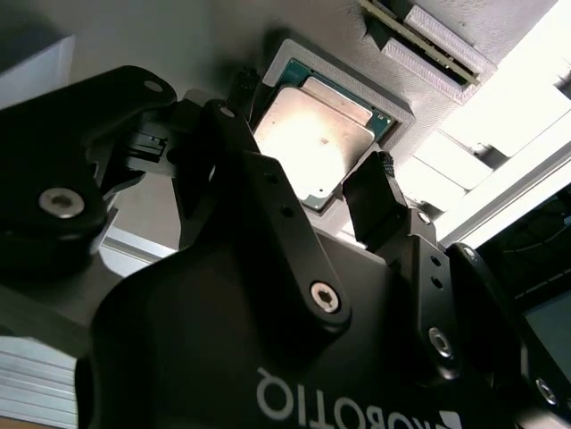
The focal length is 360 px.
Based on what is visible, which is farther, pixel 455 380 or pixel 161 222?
pixel 161 222

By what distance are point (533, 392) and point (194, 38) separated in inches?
5.91

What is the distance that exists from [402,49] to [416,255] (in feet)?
0.203

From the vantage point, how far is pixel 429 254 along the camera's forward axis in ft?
0.345

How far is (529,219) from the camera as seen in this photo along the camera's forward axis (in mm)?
1155

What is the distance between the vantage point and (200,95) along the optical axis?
13.0 centimetres

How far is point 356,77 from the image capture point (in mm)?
129

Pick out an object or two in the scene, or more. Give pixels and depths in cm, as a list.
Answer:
- cpu [321, 143]: 14.3 cm

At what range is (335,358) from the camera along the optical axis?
0.230ft

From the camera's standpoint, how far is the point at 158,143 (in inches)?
4.32

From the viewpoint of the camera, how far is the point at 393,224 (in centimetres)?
13.0

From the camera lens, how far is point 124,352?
0.056 metres

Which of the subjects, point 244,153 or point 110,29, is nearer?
point 244,153

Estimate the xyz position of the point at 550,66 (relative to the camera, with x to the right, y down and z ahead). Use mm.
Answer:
(107, -59, 140)

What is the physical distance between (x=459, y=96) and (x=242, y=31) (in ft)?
0.259

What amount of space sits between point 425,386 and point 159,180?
0.471ft

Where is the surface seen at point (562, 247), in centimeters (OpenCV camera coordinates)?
(99.2, 12.0, 124.3)

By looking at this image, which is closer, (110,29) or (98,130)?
(98,130)
